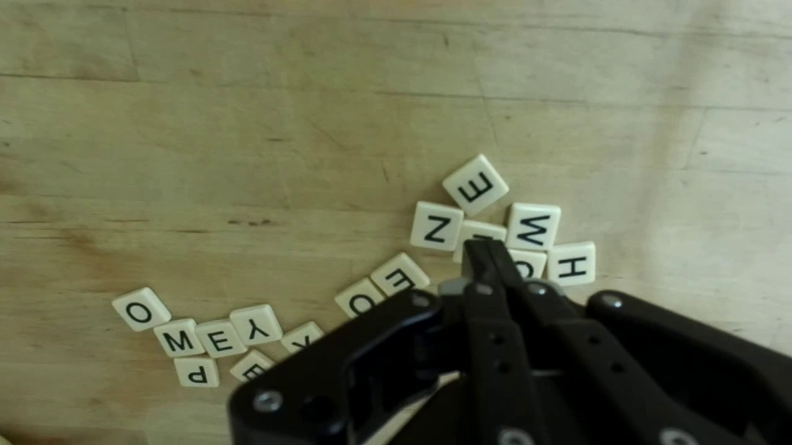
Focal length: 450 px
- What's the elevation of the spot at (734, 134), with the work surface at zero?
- Around 0.000 m
